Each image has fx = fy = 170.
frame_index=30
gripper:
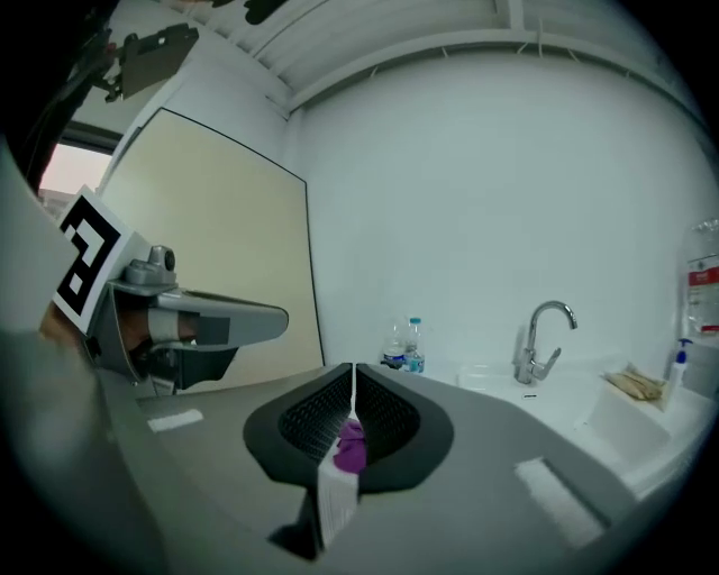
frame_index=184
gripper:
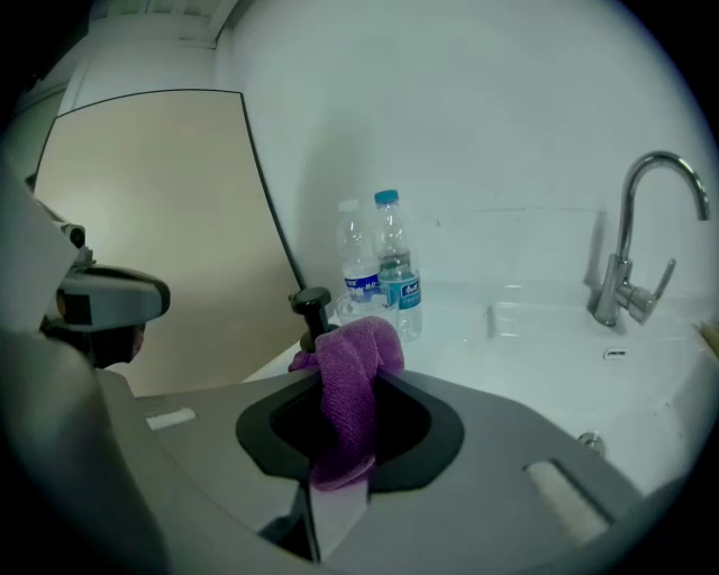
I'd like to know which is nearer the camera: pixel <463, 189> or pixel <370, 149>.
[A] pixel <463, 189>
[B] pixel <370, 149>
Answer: A
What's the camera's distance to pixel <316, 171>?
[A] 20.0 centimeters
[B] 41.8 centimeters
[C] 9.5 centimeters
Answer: B
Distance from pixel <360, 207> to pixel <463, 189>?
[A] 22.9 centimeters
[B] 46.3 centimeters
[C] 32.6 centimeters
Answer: A
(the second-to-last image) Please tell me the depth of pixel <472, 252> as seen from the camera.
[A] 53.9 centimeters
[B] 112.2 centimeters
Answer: A
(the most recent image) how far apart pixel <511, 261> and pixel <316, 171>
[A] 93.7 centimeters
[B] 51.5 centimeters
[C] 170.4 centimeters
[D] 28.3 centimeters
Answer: B
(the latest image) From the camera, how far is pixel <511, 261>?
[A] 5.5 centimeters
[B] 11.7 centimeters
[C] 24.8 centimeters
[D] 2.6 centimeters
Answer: C
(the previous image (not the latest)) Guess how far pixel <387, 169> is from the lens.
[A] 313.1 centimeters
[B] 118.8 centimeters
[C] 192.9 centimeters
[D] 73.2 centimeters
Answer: D
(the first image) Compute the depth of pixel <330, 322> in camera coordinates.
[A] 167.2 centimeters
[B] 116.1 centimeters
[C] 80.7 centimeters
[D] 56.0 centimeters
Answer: C
